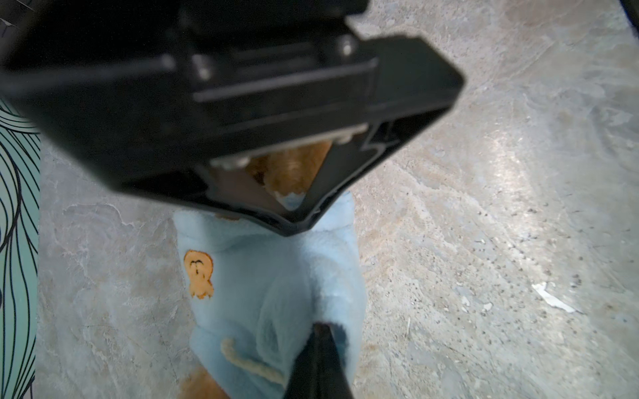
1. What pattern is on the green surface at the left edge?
It has thin, curving black lines.
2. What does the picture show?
A black gripper is held over a light blue, soft-looking fabric item with orange-brown fuzzy parts on a mottled grey floor.
3. What's the as-the-crow-flies distance from the point at (56, 225) to the white scrap at (553, 300), in cm? Digits only.
59.4
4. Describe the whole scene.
A blurry black gripper reaches in from the top over a light blue fabric item with orange-brown fuzzy parts and a small orange design. It rests on a mottled grey-beige floor with a few small pale bits scattered on it. A green surface with black lines runs along the left edge.
5. Next: the point at (416, 41) or the point at (70, 335), which is closer to the camera?
point at (416, 41)
